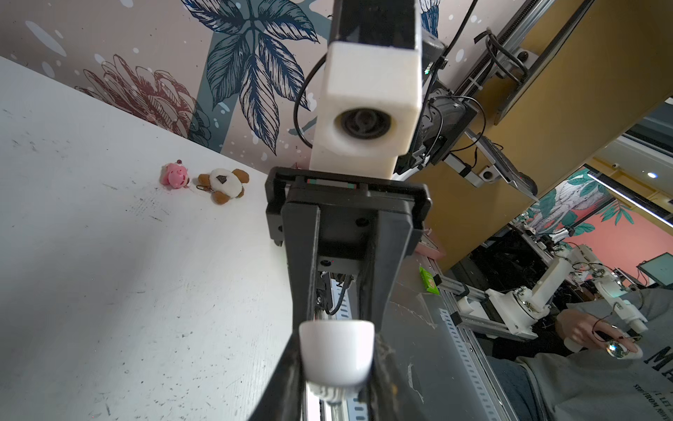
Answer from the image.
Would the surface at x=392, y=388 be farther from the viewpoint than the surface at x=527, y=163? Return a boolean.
False
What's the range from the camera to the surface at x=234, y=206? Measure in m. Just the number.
0.519
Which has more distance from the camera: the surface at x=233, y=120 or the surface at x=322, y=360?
surface at x=233, y=120
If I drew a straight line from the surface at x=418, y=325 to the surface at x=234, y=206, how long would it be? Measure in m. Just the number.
0.514
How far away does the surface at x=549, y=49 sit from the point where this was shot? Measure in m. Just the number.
0.456
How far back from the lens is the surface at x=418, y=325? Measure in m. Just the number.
0.588
